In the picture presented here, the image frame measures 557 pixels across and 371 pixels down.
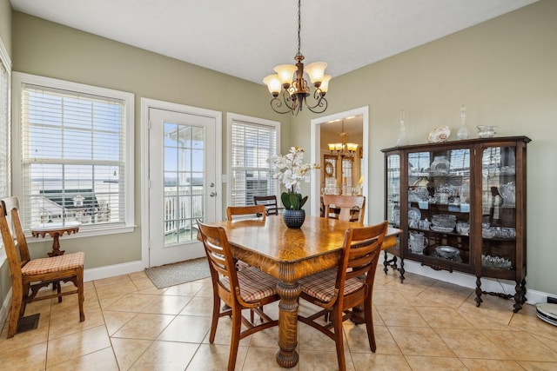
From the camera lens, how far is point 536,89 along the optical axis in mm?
2408

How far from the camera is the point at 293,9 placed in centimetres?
248

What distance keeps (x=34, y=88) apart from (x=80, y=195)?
3.82ft

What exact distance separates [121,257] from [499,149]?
4.20 meters

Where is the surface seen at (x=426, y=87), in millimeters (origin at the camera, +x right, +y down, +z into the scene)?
(1763, -1175, 3113)

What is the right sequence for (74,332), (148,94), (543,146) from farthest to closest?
(148,94) → (543,146) → (74,332)

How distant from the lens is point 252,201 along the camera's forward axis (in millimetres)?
4363

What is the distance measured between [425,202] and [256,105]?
9.54 feet

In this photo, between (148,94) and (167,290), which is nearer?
(167,290)

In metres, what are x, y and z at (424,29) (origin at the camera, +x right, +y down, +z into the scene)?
(1.58, -1.69, 2.82)

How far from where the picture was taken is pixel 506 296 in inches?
96.0

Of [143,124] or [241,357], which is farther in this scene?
[143,124]

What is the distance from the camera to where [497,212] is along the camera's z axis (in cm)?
249

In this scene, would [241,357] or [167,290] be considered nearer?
[241,357]

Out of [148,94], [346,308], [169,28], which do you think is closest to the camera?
[346,308]

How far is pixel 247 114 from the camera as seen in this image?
167 inches

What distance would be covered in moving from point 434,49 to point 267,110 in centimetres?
251

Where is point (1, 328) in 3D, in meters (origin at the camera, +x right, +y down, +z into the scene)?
(-2.08, 1.08, 1.96)

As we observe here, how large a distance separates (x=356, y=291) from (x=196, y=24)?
2936 millimetres

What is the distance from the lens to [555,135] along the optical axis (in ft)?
7.61

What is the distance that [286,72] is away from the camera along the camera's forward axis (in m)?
2.11

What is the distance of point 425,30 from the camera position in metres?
2.84

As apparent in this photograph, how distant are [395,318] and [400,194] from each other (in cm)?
136
